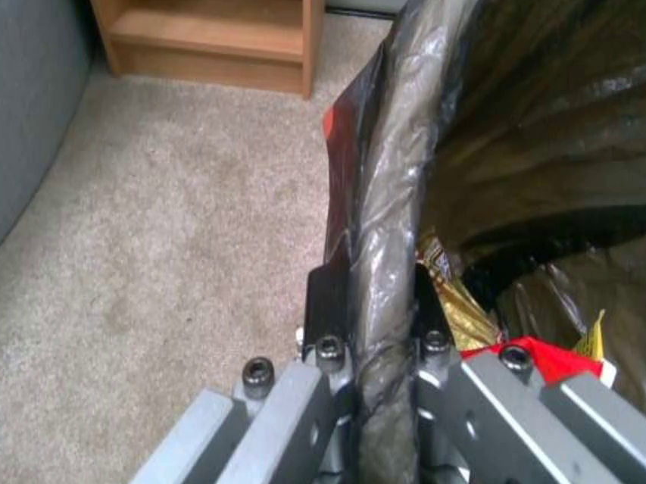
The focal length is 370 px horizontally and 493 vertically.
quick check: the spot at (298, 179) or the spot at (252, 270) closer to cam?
The spot at (252, 270).

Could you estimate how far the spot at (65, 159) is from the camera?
Around 59.6 cm.

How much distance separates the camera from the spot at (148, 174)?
Around 59.1 cm.

